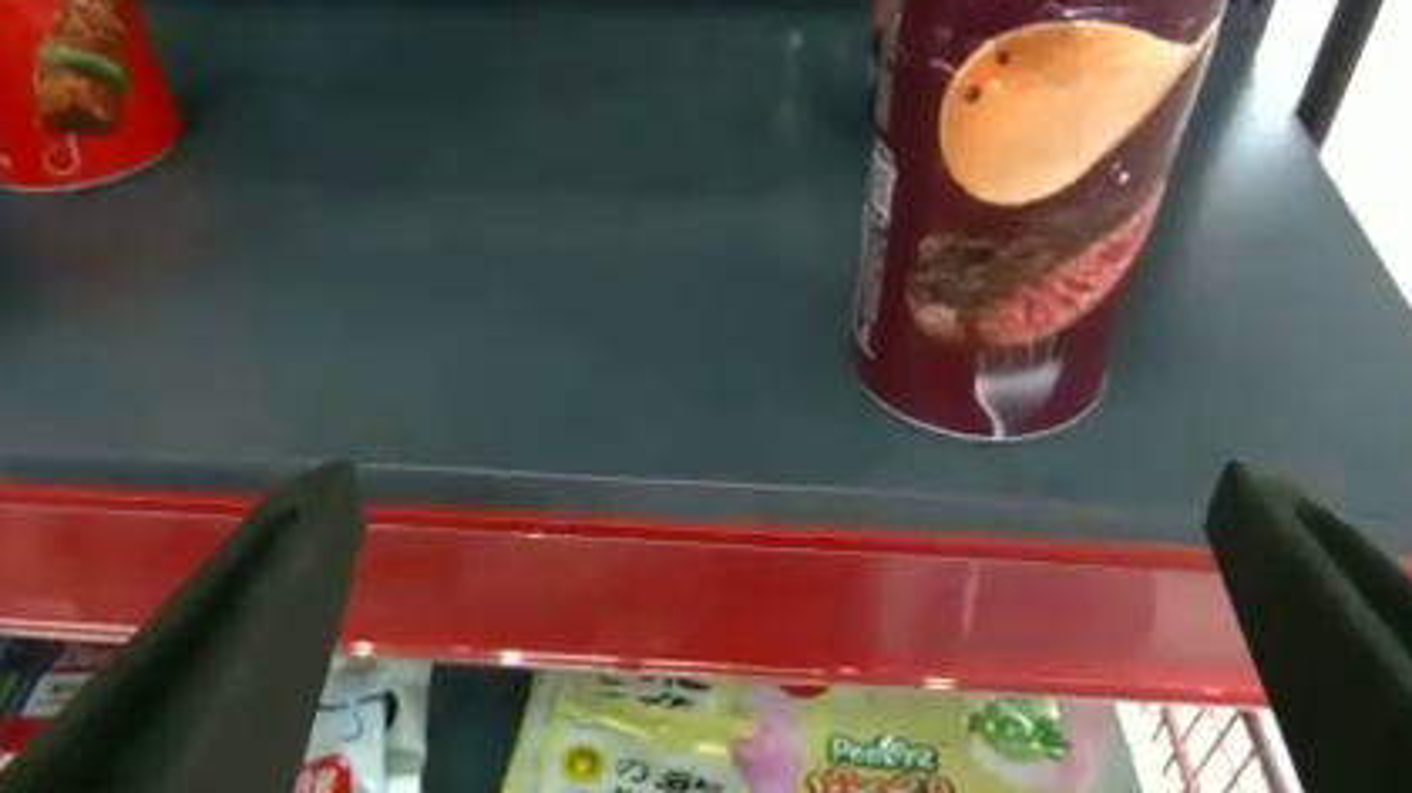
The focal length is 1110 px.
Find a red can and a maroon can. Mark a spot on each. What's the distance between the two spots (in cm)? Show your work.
Red can: pixel (15, 1), depth ≈ 32.4 cm
Maroon can: pixel (1053, 38), depth ≈ 20.5 cm
Gap in the image plane ≈ 27.3 cm
Depth gap = 32.4 − 20.5 = 11.9 cm
Total distance = √(gap in the image plane² + depth gap²) = √(27.3² + 11.9²) = 29.8 cm
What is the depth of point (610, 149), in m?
0.384
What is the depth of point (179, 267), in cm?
33.7
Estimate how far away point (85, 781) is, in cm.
8.0
